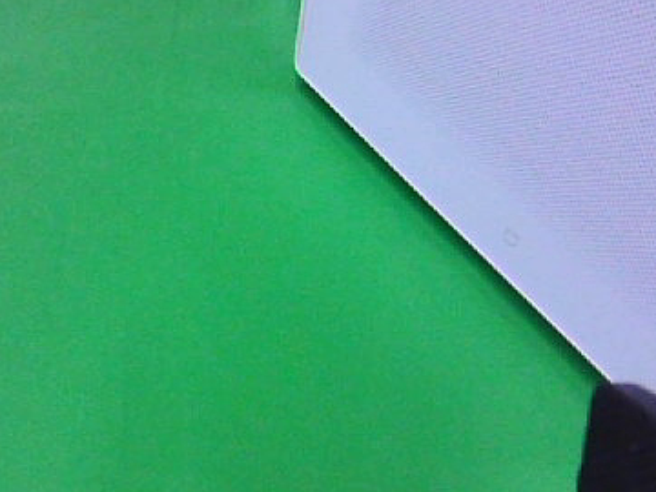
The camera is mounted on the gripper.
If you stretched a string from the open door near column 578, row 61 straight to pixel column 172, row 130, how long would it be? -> 9.3 inches
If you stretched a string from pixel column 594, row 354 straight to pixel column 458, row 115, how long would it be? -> 4.9 inches
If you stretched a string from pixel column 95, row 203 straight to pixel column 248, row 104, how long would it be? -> 4.5 inches
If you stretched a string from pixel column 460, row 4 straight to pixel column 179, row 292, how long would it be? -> 7.3 inches
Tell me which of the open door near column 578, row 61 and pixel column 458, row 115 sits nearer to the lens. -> the open door near column 578, row 61
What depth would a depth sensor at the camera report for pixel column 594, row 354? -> 16.6 inches
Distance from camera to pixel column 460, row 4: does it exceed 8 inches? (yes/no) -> yes
